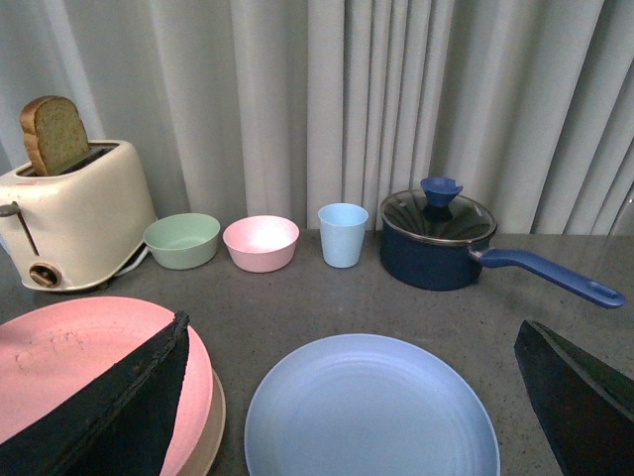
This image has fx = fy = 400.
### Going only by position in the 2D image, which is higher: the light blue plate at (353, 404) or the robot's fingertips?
The robot's fingertips.

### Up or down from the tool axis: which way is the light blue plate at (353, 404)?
Down.

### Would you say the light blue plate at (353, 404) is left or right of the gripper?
Right.

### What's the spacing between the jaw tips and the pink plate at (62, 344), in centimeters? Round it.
41 centimeters.

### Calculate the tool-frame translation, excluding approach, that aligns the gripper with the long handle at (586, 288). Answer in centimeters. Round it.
Right 28 centimeters; down 18 centimeters.

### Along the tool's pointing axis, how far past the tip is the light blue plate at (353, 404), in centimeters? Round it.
19 centimeters.

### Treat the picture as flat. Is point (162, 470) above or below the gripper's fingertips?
Below.

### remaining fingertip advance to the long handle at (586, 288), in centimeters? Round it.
27 centimeters.

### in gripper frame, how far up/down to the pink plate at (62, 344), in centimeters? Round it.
Down 22 centimeters.

